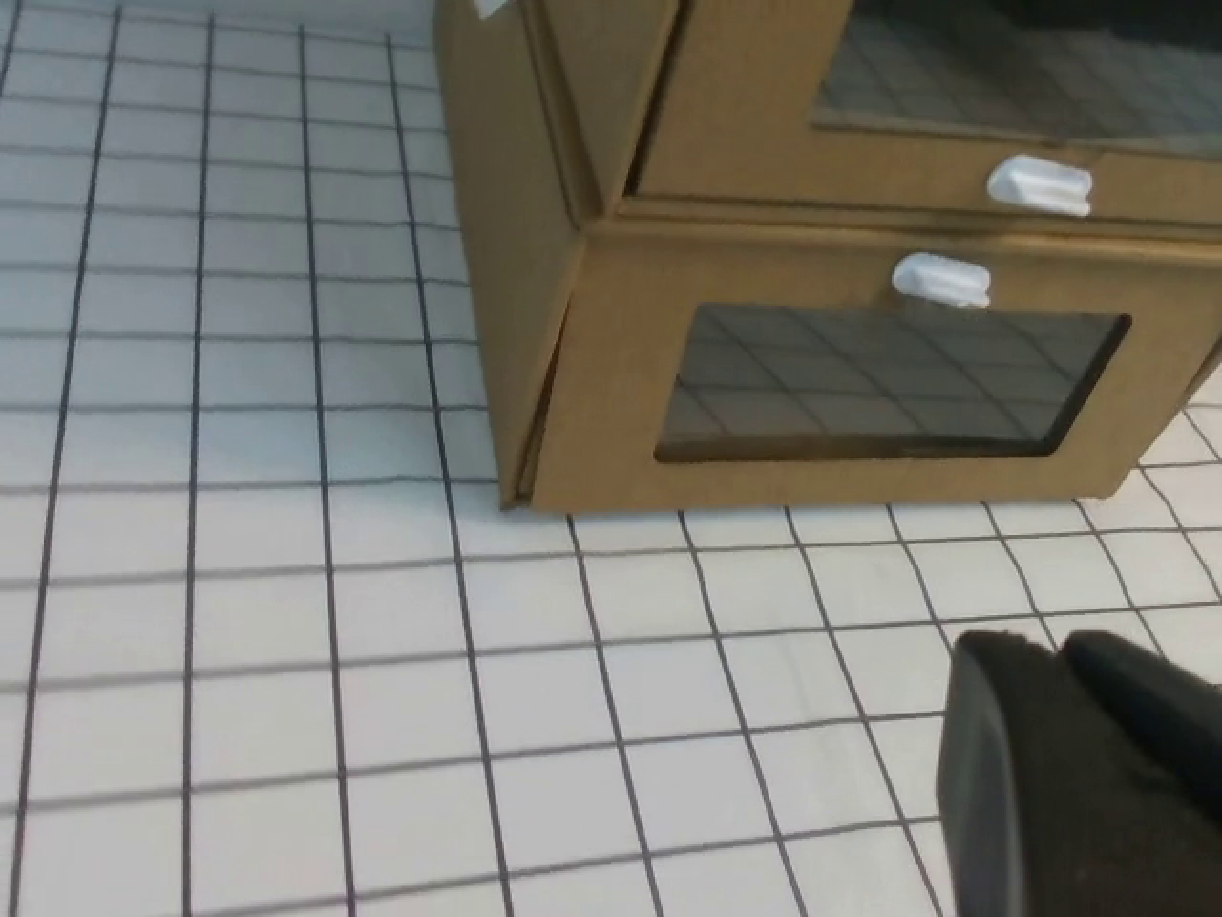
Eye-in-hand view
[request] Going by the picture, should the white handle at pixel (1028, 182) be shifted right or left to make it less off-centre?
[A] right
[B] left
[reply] [B] left
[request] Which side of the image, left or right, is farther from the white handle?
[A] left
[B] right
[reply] [A] left
